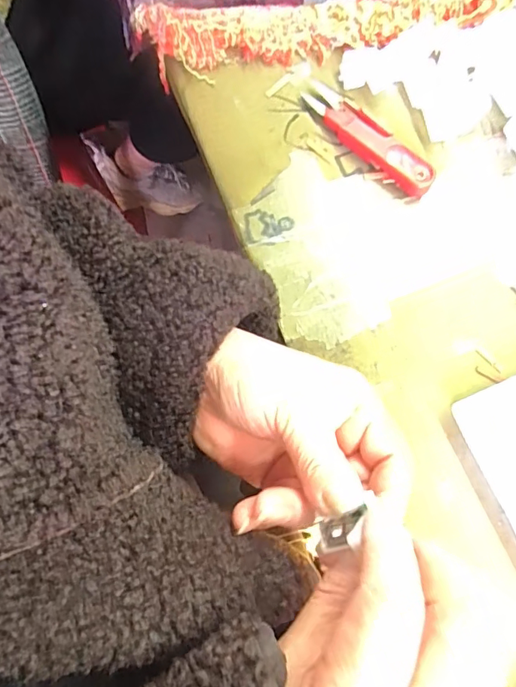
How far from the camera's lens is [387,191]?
0.33m

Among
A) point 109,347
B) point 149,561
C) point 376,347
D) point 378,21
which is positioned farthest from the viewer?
point 378,21

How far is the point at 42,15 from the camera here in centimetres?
57.1

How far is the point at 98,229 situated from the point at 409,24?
0.26 meters

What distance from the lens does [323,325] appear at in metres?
0.30

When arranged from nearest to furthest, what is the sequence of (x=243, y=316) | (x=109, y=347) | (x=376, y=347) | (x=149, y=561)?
1. (x=149, y=561)
2. (x=109, y=347)
3. (x=243, y=316)
4. (x=376, y=347)

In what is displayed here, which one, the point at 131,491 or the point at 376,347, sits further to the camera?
the point at 376,347

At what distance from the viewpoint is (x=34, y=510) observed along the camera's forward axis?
0.13m

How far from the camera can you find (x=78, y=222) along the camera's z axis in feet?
0.81

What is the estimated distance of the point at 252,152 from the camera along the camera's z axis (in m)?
0.33

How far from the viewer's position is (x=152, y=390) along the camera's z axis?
8.33 inches

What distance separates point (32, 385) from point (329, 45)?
316 mm

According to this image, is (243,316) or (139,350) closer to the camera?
(139,350)

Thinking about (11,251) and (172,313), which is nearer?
(11,251)

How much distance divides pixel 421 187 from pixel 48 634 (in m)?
0.31

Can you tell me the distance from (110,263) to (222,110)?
0.17m

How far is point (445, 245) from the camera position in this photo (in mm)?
313

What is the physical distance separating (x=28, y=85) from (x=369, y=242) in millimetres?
461

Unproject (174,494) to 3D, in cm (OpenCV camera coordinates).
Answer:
(-3.4, 6.3, 19.0)

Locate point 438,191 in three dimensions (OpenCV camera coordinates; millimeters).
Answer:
(118, -97, 318)

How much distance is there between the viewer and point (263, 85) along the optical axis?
0.35m

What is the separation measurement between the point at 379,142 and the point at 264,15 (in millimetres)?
119

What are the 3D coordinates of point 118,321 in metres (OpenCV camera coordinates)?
(-0.062, -0.008, 0.217)
